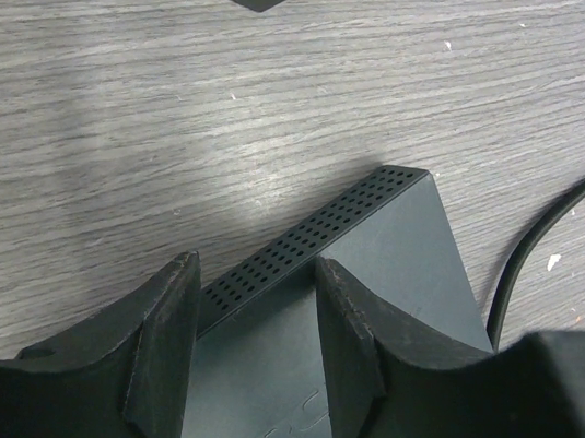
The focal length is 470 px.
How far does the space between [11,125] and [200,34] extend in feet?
0.203

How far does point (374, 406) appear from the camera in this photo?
7.2 cm

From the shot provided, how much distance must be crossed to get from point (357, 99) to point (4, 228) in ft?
0.411

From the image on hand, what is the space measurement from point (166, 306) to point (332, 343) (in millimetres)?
39

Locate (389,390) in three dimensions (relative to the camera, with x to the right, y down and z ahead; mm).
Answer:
(13, 23, 65)

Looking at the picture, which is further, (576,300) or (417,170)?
(576,300)

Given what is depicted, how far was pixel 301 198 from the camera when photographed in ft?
0.569

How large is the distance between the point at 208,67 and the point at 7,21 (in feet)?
0.188

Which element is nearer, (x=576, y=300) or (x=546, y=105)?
(x=546, y=105)

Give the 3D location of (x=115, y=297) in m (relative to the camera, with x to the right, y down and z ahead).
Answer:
(-0.057, 0.025, 0.148)

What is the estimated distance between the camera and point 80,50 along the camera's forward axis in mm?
130

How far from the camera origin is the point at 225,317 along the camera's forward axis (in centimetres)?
14.0

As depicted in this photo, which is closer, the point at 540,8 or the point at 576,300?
the point at 540,8

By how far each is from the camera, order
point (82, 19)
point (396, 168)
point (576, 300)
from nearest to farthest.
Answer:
point (82, 19) → point (396, 168) → point (576, 300)

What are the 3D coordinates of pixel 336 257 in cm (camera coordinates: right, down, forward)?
(1.4, 1.2, 15.3)

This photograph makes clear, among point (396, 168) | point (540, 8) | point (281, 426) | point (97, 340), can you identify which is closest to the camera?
point (97, 340)

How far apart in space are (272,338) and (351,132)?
81 millimetres

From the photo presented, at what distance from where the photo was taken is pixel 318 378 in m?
0.158

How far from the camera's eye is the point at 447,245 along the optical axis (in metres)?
0.173

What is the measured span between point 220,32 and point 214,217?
0.060m

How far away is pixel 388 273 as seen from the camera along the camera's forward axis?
16.3 cm

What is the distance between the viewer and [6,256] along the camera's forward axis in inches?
5.14

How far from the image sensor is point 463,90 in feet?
0.660
